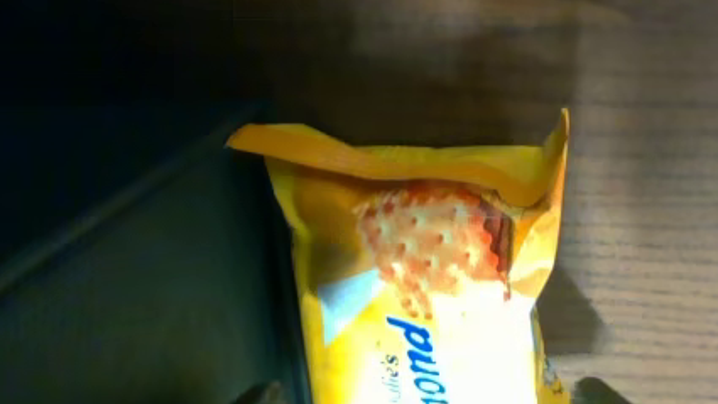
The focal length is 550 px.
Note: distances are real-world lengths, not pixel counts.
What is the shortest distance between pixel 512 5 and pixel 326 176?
46mm

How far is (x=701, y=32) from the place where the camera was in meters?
0.09

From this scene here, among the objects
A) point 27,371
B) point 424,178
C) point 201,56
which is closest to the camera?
point 27,371

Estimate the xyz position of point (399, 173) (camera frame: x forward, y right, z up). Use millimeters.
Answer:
(96, 7, 5)

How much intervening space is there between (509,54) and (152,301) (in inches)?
2.95

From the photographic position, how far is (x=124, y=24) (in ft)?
0.38

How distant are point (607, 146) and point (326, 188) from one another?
0.06 m

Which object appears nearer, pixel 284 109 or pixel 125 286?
pixel 125 286

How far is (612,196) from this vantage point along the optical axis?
110 millimetres

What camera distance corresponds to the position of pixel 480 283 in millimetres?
90

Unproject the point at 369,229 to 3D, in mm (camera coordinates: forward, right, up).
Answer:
(95, 2, -5)

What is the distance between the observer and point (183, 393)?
3.66 inches

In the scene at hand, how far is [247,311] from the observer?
0.11m

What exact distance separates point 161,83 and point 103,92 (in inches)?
0.53

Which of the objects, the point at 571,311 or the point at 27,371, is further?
the point at 571,311

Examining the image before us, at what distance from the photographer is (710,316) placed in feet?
0.38

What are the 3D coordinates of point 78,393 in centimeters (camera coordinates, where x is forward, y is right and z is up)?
(7.1, -3.5, -2.4)

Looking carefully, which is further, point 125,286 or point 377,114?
point 377,114

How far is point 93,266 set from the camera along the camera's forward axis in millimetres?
73

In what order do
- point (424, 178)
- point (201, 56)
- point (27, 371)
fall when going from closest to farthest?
point (27, 371) → point (424, 178) → point (201, 56)

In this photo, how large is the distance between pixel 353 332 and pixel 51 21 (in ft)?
0.29

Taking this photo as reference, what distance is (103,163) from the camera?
8.9 cm

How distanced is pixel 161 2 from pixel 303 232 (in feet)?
0.17
